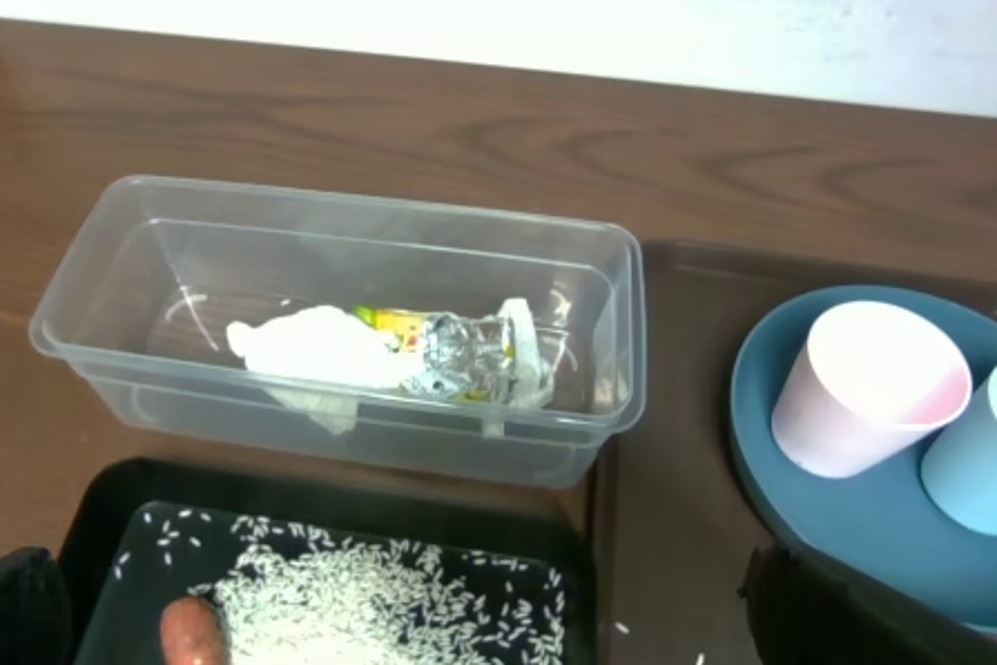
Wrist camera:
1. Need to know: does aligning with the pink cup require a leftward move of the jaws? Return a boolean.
False
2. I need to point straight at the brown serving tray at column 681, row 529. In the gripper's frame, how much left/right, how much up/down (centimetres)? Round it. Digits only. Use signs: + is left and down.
[-16, 21]
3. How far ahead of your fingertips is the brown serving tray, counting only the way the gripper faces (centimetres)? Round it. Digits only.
24
